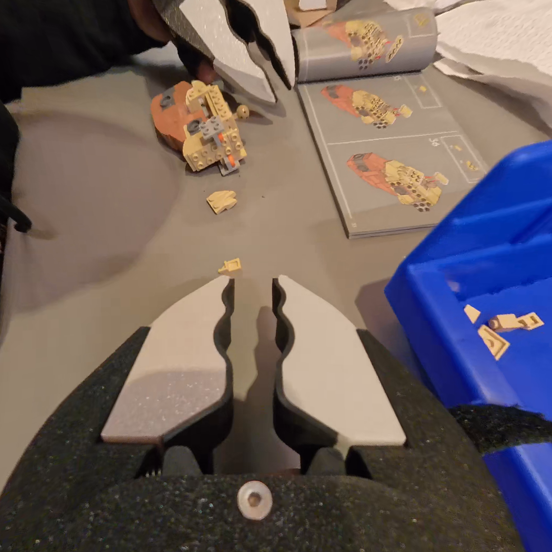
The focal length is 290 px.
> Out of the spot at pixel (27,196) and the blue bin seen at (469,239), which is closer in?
the blue bin seen at (469,239)
